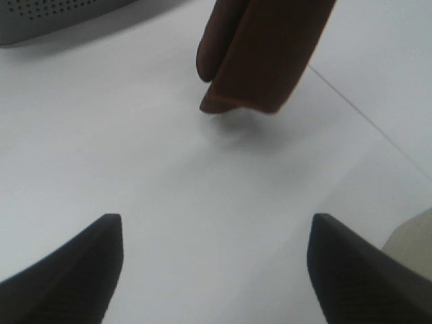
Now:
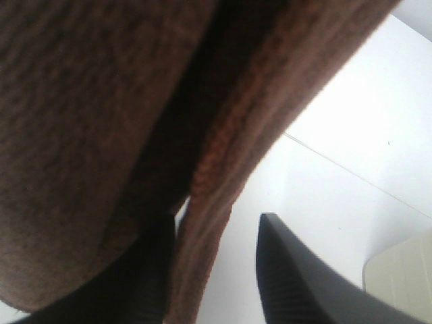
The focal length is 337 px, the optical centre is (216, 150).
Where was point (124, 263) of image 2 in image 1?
on the gripper
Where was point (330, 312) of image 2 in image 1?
on the gripper
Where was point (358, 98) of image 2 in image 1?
[390, 110]
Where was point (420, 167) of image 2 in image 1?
[424, 164]
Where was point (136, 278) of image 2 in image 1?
on the gripper
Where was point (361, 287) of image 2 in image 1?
[336, 201]
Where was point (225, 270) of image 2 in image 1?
[258, 160]
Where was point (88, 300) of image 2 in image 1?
on the gripper
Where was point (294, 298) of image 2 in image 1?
on the gripper
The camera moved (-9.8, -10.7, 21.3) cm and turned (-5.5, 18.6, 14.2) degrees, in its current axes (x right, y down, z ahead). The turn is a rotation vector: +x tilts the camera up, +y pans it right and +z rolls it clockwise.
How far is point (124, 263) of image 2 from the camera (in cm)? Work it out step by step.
Match in image 1: it moves with the camera, so can't triangulate
Depth by eye ≈ 8.3 cm
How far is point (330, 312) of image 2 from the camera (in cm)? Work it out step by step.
Match in image 1: it moves with the camera, so can't triangulate
Depth by eye ≈ 6.3 cm
